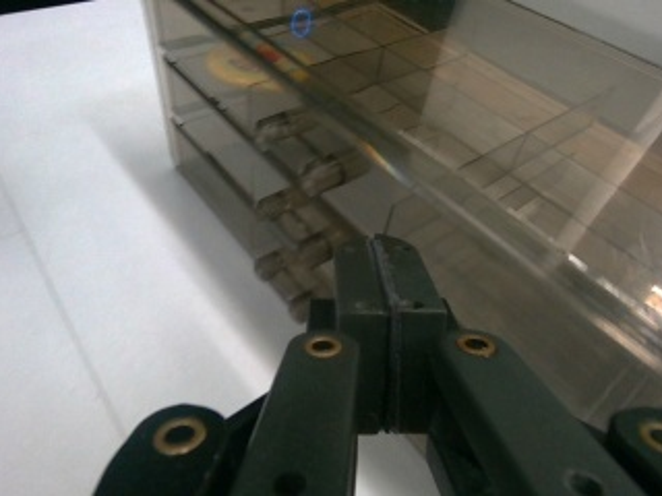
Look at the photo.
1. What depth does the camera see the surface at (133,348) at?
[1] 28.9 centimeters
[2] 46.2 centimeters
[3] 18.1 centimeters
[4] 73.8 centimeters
[3] 18.1 centimeters
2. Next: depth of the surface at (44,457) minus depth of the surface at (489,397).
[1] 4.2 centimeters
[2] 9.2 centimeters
[2] 9.2 centimeters
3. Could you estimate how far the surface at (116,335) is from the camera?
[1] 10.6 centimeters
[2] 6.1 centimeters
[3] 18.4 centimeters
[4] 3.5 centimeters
[3] 18.4 centimeters
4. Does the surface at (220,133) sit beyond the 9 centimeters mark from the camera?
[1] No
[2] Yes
[2] Yes
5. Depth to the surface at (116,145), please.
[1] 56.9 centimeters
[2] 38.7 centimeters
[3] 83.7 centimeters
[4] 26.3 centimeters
[4] 26.3 centimeters
